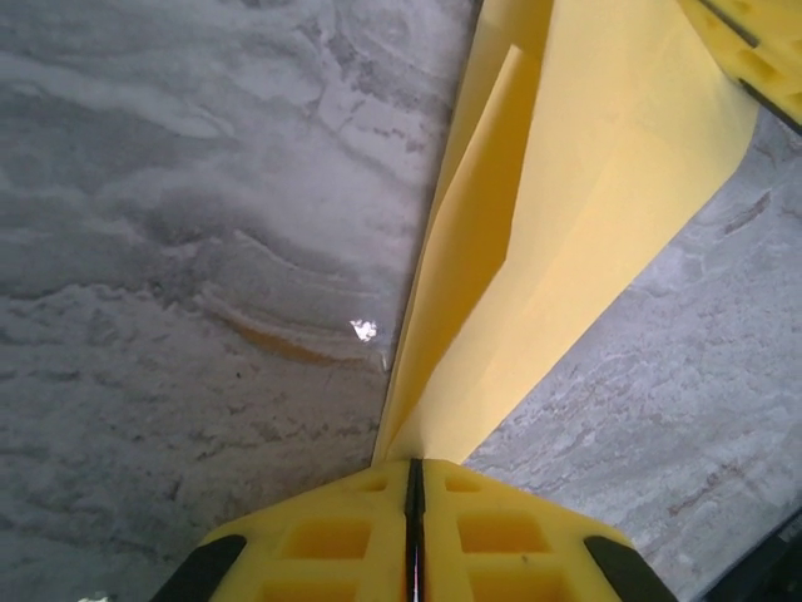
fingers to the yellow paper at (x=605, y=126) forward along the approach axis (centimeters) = 2.9
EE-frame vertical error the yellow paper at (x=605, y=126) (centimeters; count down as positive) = -6.2
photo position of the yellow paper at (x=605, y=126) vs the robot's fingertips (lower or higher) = higher
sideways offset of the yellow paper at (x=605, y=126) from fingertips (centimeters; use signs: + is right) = 3.6
